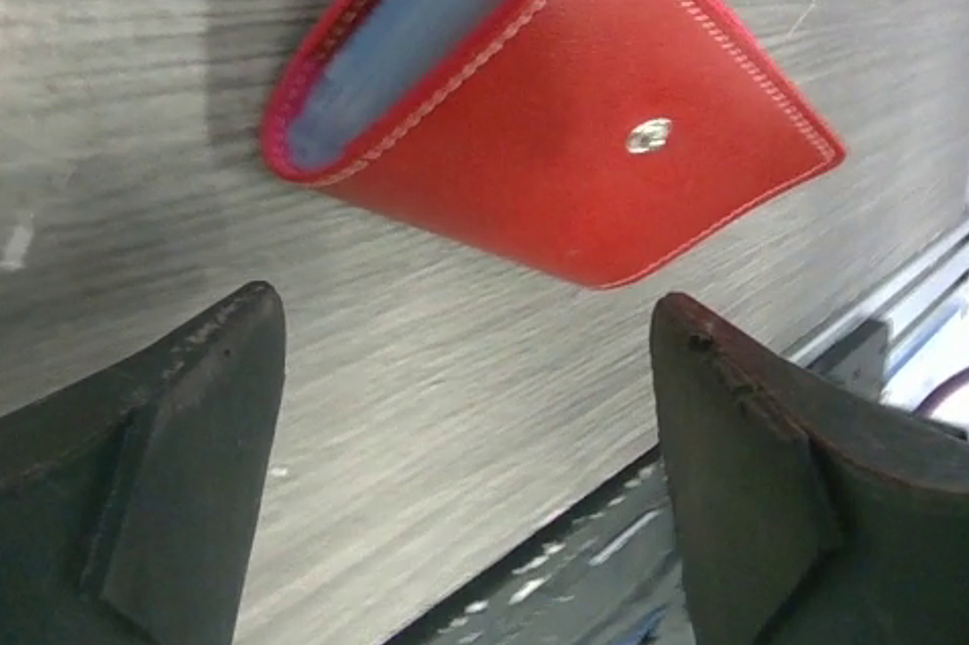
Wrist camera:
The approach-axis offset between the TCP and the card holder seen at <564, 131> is 29 millimeters.
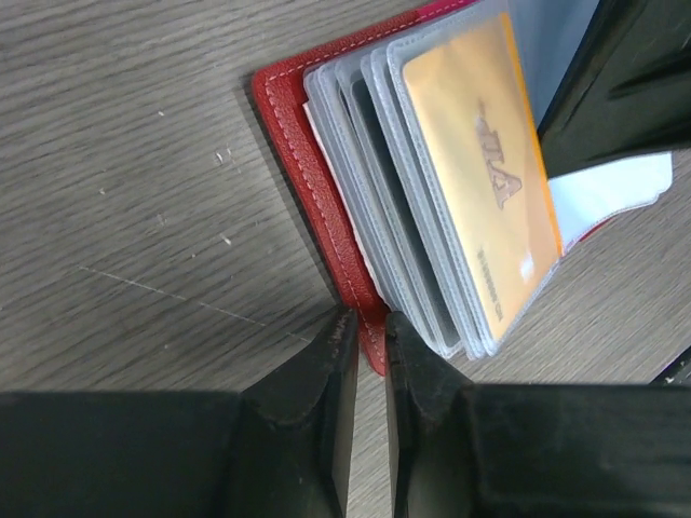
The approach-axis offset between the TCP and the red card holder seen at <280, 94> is 30 millimeters.
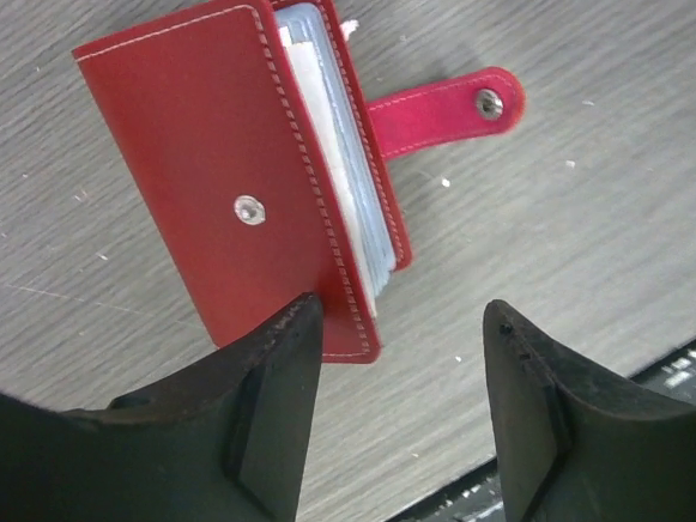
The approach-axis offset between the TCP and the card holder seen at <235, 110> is 26 millimeters.
